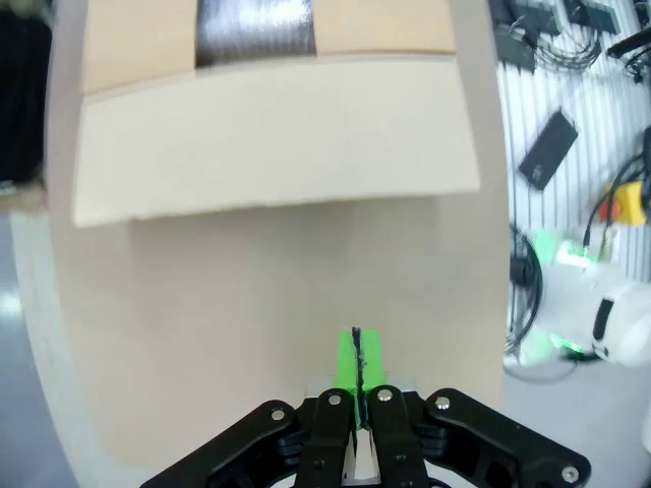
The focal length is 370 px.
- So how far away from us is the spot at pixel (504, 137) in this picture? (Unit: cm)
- 39.9 centimetres
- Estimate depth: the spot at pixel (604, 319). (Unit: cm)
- 37.7 centimetres
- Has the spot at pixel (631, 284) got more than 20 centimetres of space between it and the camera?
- yes
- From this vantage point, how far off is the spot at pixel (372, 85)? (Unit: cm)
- 28.0 centimetres
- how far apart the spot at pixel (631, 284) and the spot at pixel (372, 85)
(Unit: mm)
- 427 millimetres
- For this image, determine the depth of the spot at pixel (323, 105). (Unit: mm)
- 278 millimetres
